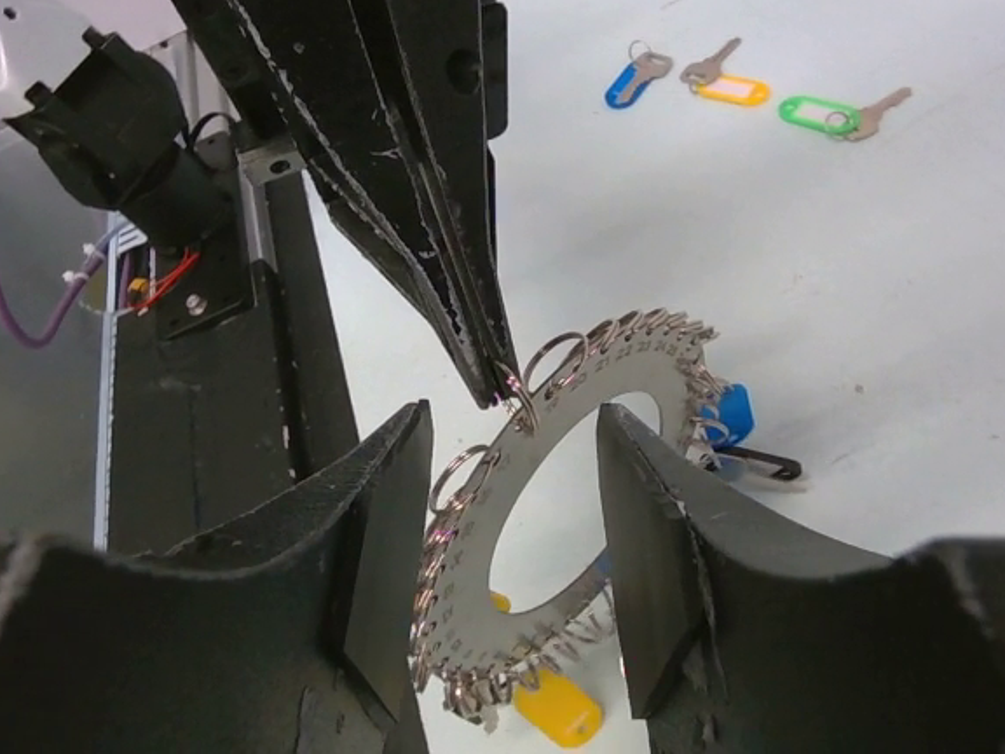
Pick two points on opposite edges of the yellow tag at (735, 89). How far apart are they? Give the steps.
Actual size ≈ 4.1 cm
Edges: (706, 85), (768, 95)
Size in pixels = sqrt((768 - 706)^2 + (95 - 85)^2) = 63 px
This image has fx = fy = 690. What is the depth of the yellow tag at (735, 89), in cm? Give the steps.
Distance from the camera = focal length * actual size / size in pixels = 690 * 4.1 / 63 = 44.9 cm
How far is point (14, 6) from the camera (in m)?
0.363
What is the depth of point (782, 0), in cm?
48.1
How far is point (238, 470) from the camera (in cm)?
39.6
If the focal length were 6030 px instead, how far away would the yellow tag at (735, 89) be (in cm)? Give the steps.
Distance from the camera = focal length * actual size / size in pixels = 6030 * 4.1 / 63 = 392.4 cm
